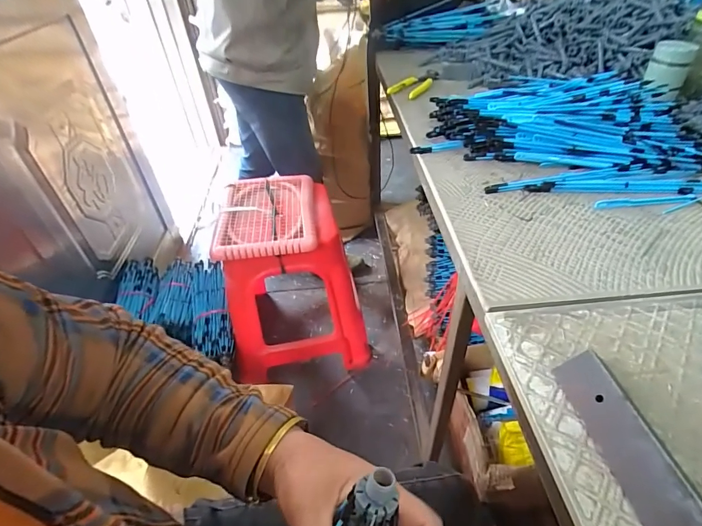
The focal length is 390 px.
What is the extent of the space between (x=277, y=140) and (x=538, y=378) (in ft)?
3.51

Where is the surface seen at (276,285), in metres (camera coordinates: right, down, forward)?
(-0.279, 0.091, 1.528)

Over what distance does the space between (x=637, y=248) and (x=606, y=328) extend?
5.59 inches

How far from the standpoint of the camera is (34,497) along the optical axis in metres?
0.15

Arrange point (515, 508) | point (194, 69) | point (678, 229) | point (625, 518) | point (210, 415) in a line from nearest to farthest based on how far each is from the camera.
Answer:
point (625, 518), point (210, 415), point (678, 229), point (515, 508), point (194, 69)

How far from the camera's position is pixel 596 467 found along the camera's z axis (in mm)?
252

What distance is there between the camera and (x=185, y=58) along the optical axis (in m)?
1.97

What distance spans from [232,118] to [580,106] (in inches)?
79.23

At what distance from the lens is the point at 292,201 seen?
3.442 ft

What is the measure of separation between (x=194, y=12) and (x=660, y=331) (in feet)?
7.13

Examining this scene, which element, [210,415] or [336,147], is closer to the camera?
[210,415]

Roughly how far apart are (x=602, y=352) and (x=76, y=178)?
1.28 meters

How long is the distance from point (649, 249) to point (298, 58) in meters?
0.91

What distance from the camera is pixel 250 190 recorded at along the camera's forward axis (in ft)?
3.67

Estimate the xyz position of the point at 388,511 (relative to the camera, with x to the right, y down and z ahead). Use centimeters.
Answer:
(2.0, 13.0, 19.8)

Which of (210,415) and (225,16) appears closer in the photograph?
(210,415)

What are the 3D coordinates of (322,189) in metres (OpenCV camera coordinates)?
(-0.076, -0.198, 1.095)

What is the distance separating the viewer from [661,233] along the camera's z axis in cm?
43.9

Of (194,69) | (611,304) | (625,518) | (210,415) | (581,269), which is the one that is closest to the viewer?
(625,518)

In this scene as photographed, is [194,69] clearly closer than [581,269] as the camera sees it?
No

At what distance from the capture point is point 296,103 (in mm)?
1136

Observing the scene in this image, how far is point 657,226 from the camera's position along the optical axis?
452 millimetres

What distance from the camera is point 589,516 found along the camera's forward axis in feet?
0.76
